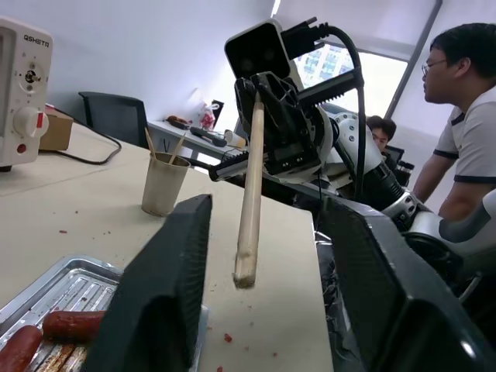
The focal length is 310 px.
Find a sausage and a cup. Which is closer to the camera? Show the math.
Sausage: at (66, 327), depth ≈ 21.2 cm
Cup: at (164, 177), depth ≈ 44.8 cm
Comparison: 21.2 < 44.8
Closer: sausage
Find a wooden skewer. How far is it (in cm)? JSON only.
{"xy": [245, 269], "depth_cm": 7.0}
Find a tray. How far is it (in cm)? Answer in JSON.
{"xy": [80, 283], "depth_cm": 26.7}
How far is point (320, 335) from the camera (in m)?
0.321
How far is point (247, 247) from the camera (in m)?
0.074
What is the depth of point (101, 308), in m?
0.250
